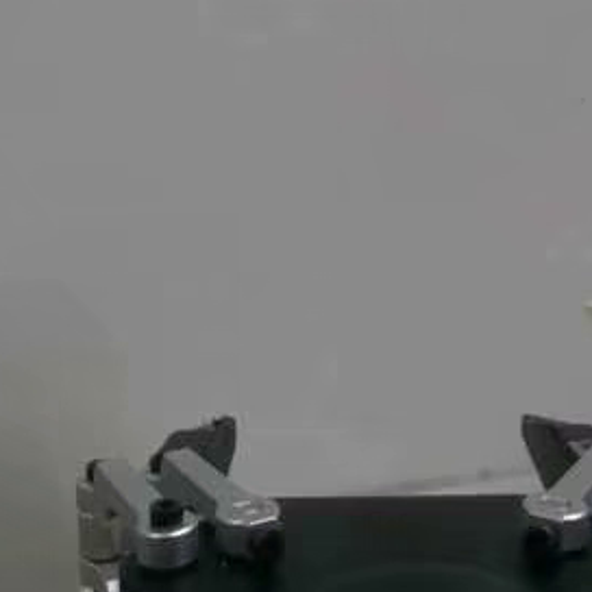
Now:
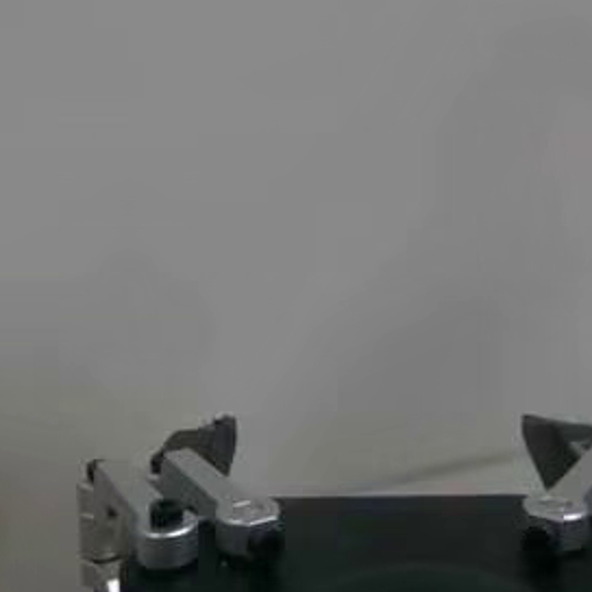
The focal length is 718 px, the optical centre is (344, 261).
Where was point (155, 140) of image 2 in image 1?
[127, 137]
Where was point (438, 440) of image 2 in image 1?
[390, 459]
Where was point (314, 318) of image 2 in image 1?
[274, 327]
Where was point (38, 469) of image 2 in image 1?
out of view
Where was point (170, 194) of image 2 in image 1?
[138, 193]
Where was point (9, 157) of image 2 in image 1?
out of view
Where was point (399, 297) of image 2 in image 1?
[360, 311]
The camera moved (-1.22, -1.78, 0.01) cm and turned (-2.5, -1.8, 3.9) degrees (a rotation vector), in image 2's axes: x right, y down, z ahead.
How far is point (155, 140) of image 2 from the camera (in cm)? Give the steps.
In image 1: (127, 137)
Lens distortion: small
With the camera's turn undone = (127, 137) rotated by (2.5, 1.8, -3.9) degrees = (141, 120)
Parallax in y = 120 - 140 = -20 px
Pixels from centre = 120 - 261 = -141 px
Depth = (focal length * move down - pixels from centre * move ahead) / parallax = (718 * (-1.78) - (-141) * 0.01) / (-20) = (-1278.04 - (-1.41)) / (-20) = -1276.63 / (-20) = 63.8 cm
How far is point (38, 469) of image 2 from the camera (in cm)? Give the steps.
In image 1: out of view, so can't triangulate
Depth: about 68.7 cm
